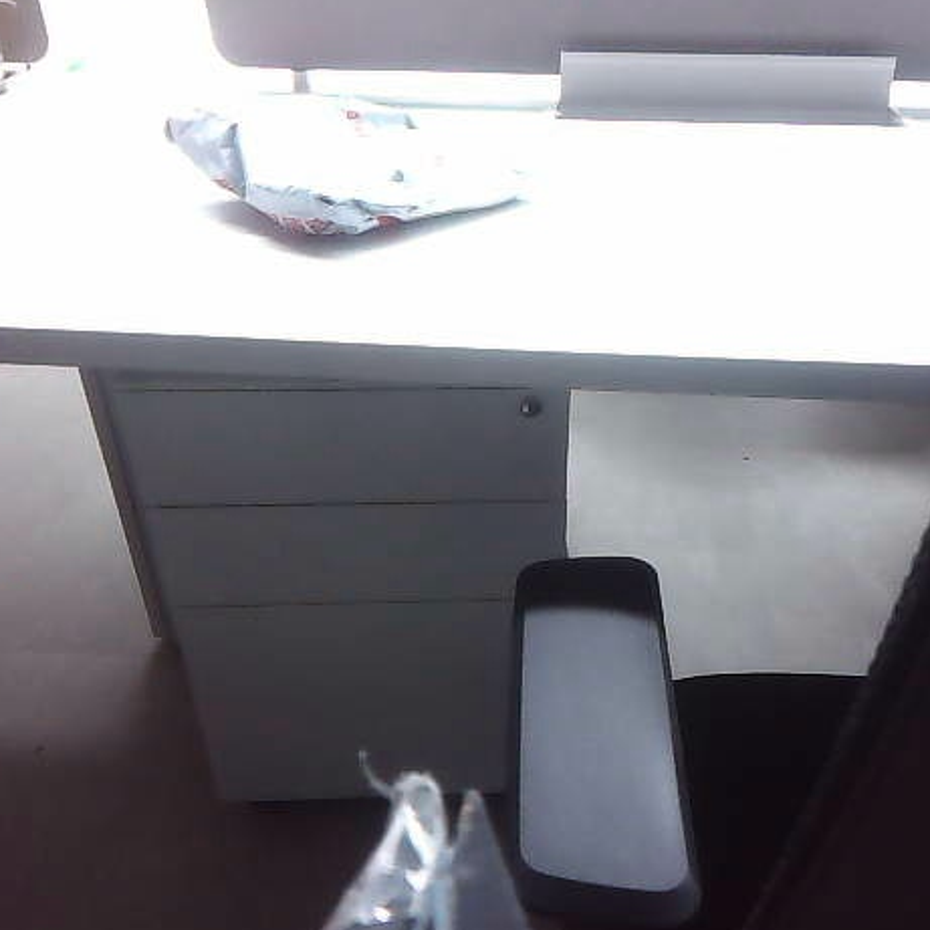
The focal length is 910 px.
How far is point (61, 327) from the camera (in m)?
0.530
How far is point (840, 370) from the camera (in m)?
0.507
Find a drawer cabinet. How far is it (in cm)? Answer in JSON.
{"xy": [345, 561], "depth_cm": 87.6}
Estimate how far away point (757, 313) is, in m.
0.560
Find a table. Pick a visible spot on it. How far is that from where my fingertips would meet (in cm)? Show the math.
Where the fingertips would meet: pixel (444, 829), depth ≈ 9.5 cm
Table: pixel (719, 241), depth ≈ 66.8 cm
Ahead = object depth − fingertip depth = 66.8 − 9.5 = 57.3 cm
Right of the fingertips ≈ 14.4 cm
Down from the fingertips ≈ -19.9 cm
Straight-line distance = √(ahead² + right² + down²) = √(57.3² + 14.4² + (-19.9)²) = 62.3 cm
